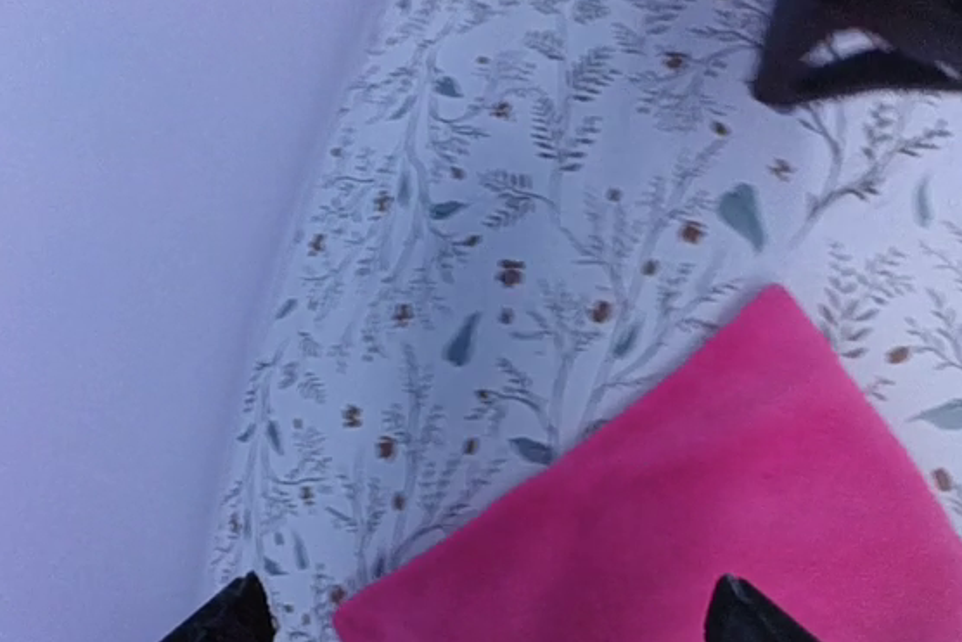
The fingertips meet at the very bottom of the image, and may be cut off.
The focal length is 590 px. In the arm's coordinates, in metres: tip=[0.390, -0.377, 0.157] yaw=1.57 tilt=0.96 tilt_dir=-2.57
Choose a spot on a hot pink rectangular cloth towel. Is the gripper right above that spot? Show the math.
Hot pink rectangular cloth towel: at (551, 622)
Going straight down, the gripper lands at: (723, 543)
Gap right in the picture ≈ -0.079 m
Gap up in the picture ≈ -0.035 m
Picture right, in the arm's axes = (cos(yaw), sin(yaw)) = (cos(1.57), sin(1.57)) = (0.001, 1.000)
Picture up, in the arm's axes = (-sin(yaw), cos(yaw)) = (-1.000, 0.001)
Move = gap right × picture right + gap up × picture up = -0.079 × (0.001, 1.000) + (-0.035) × (-1.000, 0.001) = (0.035, -0.079) m
Goal = tip + move = (0.390, -0.377) + (0.035, -0.079) = (0.425, -0.456) m
Distance to move = √(0.035² + (-0.079)²) = 0.086 m
Lined up (within 0.02 m)? 0.086 ≥ 0.02, so no
